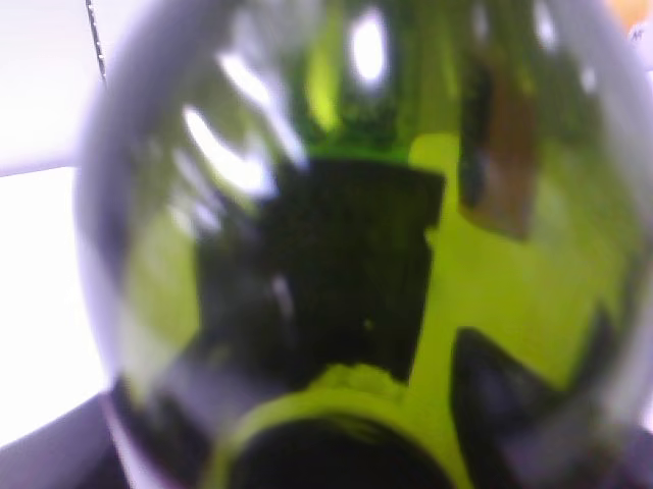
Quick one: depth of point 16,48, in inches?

12.2

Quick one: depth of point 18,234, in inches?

10.9

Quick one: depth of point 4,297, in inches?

9.2

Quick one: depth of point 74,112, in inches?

13.5

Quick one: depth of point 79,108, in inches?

13.5

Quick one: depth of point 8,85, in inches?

12.5

